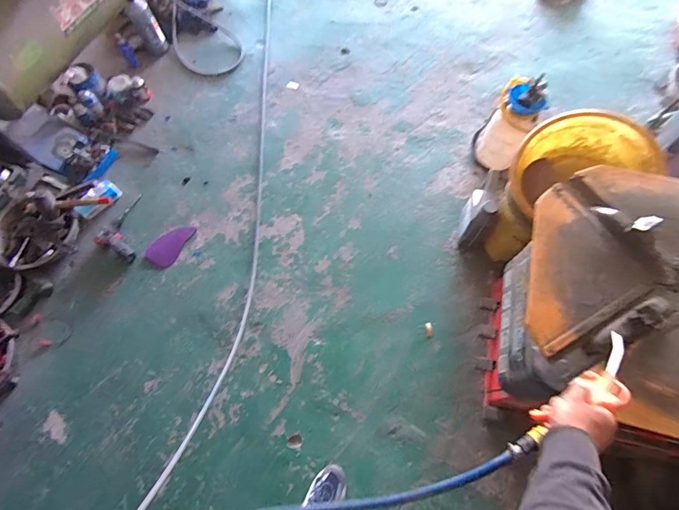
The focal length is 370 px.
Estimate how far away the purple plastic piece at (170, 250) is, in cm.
160.1
